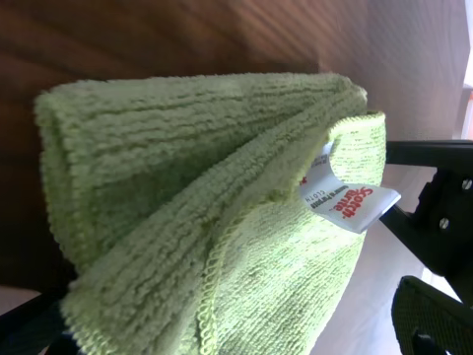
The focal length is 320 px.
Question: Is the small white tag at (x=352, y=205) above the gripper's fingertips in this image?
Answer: Yes.

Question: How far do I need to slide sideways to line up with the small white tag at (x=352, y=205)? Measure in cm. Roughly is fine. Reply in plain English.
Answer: Centering the tool tip on the small white tag at (x=352, y=205) calls for a sideways translation of 4 centimeters right.

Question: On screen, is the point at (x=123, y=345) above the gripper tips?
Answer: No.

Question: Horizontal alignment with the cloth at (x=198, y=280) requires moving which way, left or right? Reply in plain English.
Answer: In this image, the cloth at (x=198, y=280) sits on the gripper's left.

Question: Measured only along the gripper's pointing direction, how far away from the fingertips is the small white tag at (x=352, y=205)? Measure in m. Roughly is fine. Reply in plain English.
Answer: Counting only the direction the gripper points, the small white tag at (x=352, y=205) is ahead of the jaw tips by 0.04 meters.

